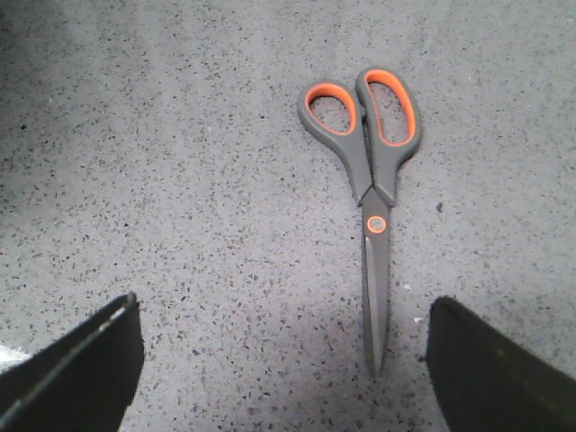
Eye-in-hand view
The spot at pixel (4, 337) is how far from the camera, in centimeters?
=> About 22.0 cm from the camera.
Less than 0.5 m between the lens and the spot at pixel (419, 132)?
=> Yes
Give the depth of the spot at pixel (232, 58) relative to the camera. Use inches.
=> About 12.5 in from the camera.
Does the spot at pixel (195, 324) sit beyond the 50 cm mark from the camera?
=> No
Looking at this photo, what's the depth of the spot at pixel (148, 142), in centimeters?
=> It's 28.0 cm away.
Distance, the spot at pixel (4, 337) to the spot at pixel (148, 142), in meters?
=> Best guess: 0.132 m.
